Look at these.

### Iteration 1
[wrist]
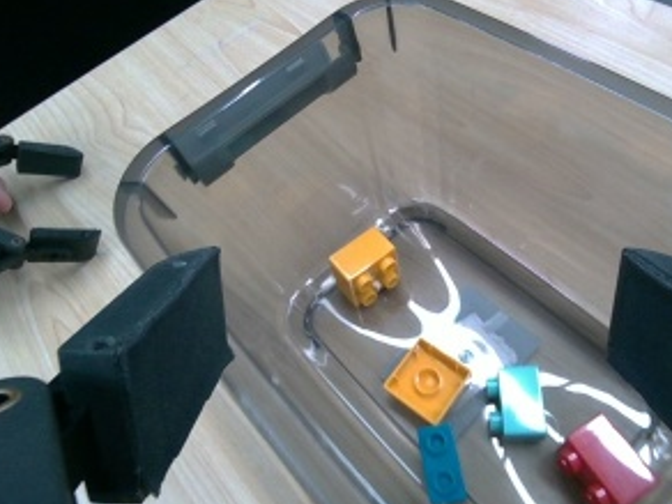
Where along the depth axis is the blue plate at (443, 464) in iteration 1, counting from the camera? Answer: Looks like 215 mm.
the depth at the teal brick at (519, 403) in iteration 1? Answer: Close to 223 mm.

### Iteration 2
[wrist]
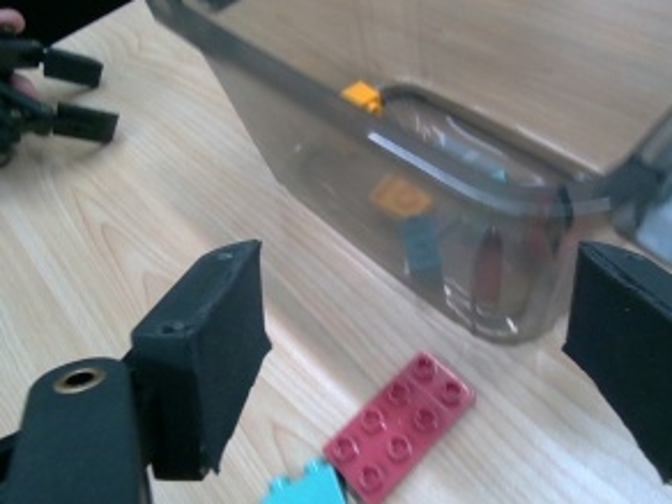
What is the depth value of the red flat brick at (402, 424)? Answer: 210 mm or so.

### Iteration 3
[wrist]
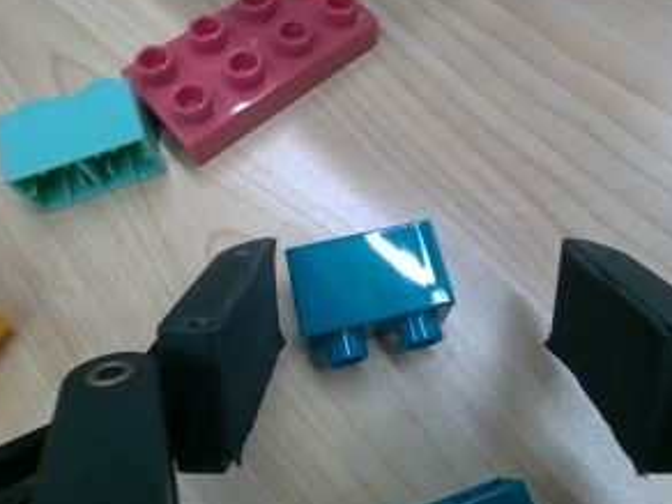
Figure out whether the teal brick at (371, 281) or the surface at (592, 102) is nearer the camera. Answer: That would be the teal brick at (371, 281).

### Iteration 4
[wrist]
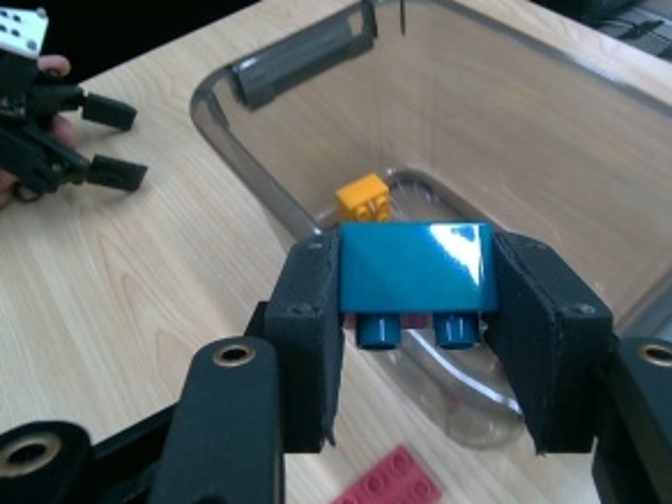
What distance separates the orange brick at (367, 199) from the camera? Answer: It's 326 mm away.
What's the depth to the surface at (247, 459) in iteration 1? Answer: It's roughly 259 mm from the lens.
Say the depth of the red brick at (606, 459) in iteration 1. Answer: Estimated at 192 mm.
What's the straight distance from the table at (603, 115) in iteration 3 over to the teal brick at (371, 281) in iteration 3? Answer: I get 87 mm.
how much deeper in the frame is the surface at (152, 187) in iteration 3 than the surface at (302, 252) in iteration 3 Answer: 39 mm farther.
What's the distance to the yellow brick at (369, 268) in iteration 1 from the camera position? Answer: Looks like 259 mm.
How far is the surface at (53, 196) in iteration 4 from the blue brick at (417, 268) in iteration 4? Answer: About 409 mm apart.
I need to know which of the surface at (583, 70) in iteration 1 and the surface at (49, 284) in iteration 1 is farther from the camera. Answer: The surface at (49, 284) in iteration 1 sits farther back.
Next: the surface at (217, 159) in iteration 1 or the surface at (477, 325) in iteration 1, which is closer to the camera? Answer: Should be the surface at (217, 159) in iteration 1.
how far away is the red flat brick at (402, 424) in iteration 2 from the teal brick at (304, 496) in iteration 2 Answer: Straight line: 47 mm.
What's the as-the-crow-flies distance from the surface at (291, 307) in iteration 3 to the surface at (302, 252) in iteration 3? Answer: I get 25 mm.
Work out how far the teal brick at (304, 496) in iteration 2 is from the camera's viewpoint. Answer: Somewhere near 199 mm.
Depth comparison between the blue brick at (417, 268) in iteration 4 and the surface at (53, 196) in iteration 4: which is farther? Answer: The surface at (53, 196) in iteration 4 is farther.
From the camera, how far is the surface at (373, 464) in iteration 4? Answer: The depth is 263 mm.
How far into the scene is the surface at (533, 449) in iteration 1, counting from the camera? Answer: Close to 228 mm.
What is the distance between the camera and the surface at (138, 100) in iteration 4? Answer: 492 mm.
